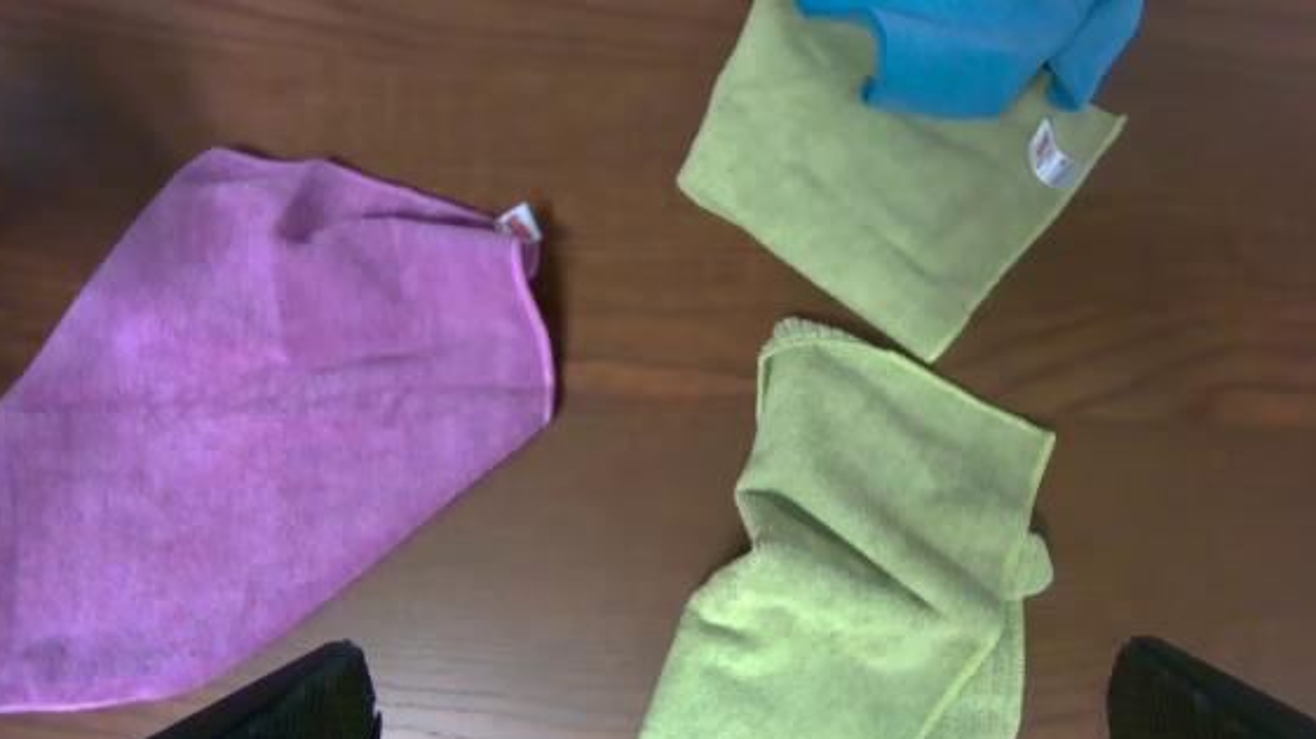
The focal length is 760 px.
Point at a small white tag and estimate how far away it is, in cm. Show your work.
Position in the image: (1056, 167)
Edges: (1034, 137), (1069, 184)
Apparent span = sqrt((1069 - 1034)^2 + (184 - 137)^2) = 59 px
True span ≈ 3.3 cm
Distance = focal length * true span / apparent span = 760 * 3.3 / 59 = 42.5 cm
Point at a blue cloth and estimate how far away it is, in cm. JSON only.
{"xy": [962, 48], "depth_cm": 37.9}
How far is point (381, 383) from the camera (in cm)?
39.3
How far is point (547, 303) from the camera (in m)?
0.41
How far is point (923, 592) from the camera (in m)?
0.36
